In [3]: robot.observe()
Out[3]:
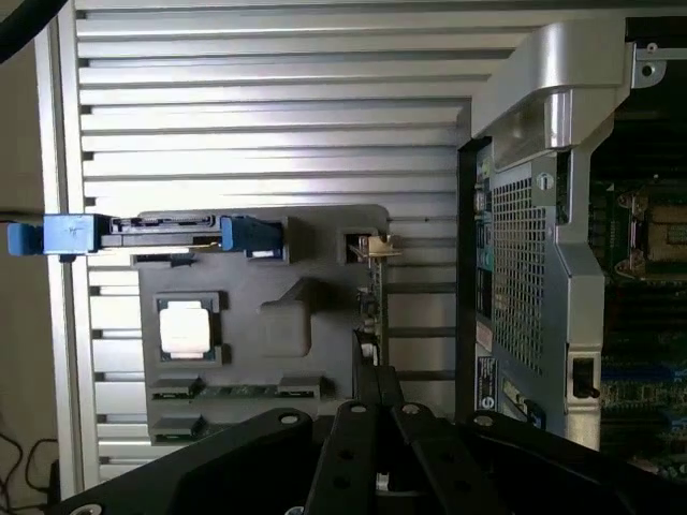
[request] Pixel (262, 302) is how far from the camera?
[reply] 369mm
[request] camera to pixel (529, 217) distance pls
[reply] 245mm
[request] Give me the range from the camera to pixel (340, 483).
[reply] 77mm
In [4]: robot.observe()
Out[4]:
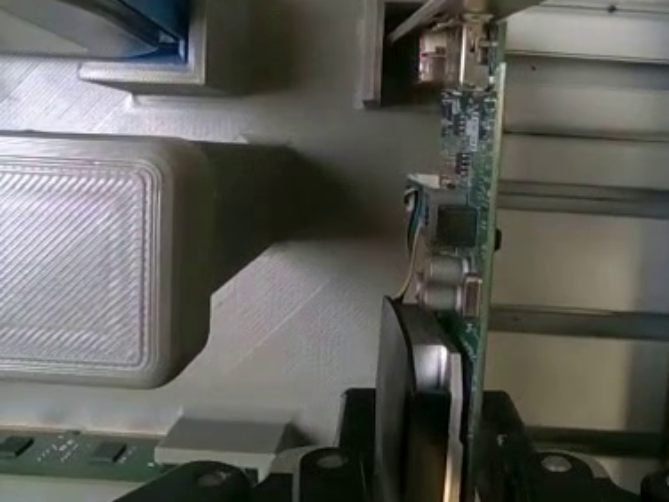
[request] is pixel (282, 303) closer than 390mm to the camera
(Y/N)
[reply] Y
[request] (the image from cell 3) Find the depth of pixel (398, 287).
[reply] 372mm
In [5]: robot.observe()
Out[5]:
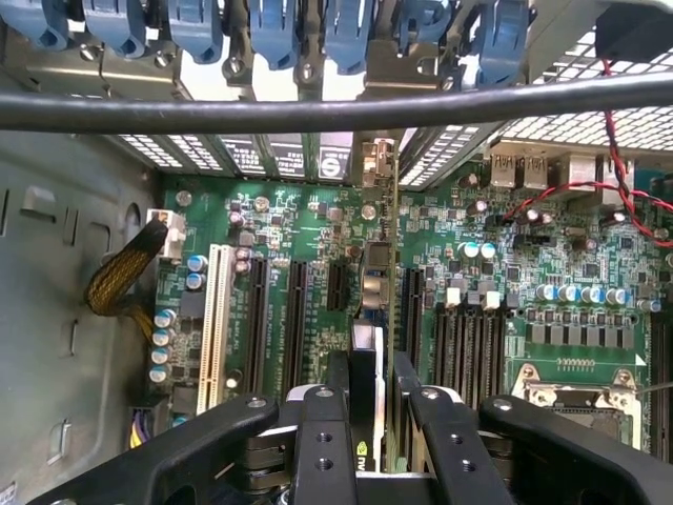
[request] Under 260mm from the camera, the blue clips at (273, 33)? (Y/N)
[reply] Y
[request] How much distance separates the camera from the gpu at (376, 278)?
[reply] 157mm
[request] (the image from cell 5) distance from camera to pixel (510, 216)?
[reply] 216mm
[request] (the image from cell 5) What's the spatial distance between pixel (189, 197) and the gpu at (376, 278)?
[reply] 122mm
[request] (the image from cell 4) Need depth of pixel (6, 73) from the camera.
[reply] 218mm
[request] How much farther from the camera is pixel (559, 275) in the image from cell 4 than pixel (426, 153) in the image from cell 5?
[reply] 58mm
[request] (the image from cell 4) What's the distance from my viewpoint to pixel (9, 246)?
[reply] 77mm
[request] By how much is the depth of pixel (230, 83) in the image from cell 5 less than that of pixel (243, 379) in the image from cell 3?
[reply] 255mm
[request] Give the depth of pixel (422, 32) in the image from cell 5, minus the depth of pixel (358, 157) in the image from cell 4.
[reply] -103mm
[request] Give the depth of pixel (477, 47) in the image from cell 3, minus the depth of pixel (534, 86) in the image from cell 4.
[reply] 141mm
